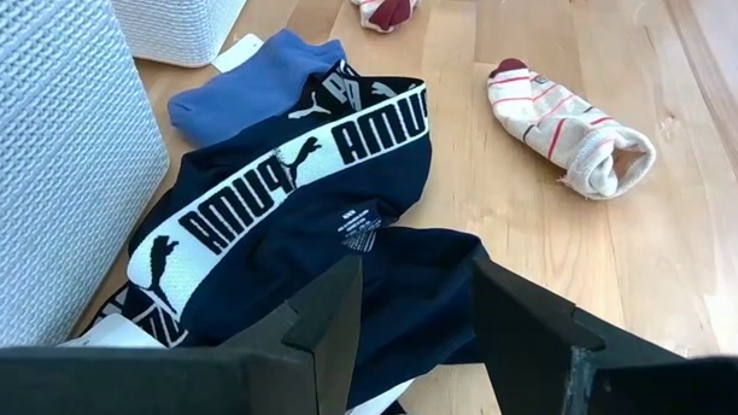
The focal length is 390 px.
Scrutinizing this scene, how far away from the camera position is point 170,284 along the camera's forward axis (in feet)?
0.503

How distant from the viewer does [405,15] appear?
362 millimetres

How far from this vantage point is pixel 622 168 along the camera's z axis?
0.251 m

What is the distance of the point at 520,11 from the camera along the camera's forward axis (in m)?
0.393

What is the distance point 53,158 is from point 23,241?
0.039 meters

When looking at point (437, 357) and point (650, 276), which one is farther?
point (650, 276)

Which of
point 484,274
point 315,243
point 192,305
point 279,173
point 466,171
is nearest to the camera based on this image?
point 484,274

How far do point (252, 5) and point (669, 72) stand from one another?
0.400m

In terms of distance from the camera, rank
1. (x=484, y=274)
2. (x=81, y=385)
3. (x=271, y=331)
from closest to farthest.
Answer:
(x=81, y=385), (x=271, y=331), (x=484, y=274)

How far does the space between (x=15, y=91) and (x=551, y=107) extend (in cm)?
30.2

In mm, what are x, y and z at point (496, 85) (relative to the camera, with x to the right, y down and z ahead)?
(100, -96, 307)

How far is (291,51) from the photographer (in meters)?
0.335

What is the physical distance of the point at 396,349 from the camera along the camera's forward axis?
0.481 feet

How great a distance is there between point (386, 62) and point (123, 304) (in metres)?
0.277

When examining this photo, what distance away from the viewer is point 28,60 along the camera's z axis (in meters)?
0.153

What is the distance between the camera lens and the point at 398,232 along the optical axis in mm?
234

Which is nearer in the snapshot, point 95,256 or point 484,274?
point 484,274

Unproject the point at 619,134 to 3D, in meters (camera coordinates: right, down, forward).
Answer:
(0.154, -0.045, 0.239)

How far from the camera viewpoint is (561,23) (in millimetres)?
382

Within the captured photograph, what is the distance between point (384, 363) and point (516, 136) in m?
0.213

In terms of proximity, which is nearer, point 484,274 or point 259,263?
point 484,274

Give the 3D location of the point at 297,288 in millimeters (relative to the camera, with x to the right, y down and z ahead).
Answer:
(-30, 34, 164)

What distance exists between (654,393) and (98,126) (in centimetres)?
24.0
